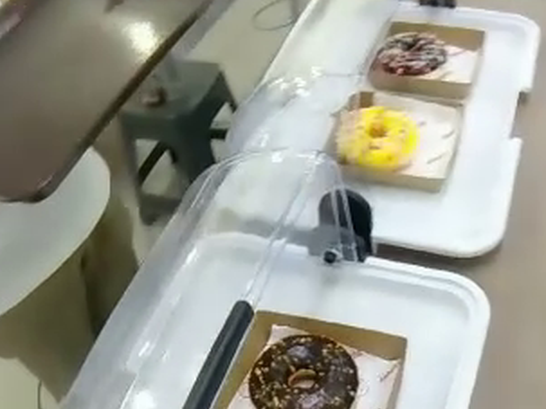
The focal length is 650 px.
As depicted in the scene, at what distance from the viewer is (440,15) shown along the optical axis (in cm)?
89.9

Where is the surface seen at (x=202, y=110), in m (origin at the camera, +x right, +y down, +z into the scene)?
(-0.188, -0.249, 1.719)

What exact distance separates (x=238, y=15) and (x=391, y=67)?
2064 mm

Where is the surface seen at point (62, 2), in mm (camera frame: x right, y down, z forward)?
(-264, -253, 761)

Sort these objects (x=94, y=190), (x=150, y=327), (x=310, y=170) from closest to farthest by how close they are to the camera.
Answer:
(x=150, y=327) < (x=310, y=170) < (x=94, y=190)

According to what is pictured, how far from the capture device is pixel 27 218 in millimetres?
884

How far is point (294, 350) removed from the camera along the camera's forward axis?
1.810ft

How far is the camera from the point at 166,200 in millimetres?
2019

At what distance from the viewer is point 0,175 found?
54.5 cm

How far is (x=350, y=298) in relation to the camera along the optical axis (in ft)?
2.001

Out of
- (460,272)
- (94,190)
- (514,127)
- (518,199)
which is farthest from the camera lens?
(94,190)

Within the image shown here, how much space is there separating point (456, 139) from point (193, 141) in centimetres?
111.3

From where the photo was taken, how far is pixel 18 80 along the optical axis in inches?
25.85

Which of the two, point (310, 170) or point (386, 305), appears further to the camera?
point (386, 305)

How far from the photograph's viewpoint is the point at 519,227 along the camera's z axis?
0.645 meters

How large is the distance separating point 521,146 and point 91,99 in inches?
17.88

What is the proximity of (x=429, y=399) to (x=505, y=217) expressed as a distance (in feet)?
0.681

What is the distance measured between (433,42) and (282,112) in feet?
1.195

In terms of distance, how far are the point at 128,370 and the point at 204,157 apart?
1425mm

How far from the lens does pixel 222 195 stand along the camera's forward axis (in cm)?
48.3

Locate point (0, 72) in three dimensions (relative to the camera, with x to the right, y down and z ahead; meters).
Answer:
(-0.302, -0.150, 0.676)

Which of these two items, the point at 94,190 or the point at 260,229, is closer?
the point at 260,229
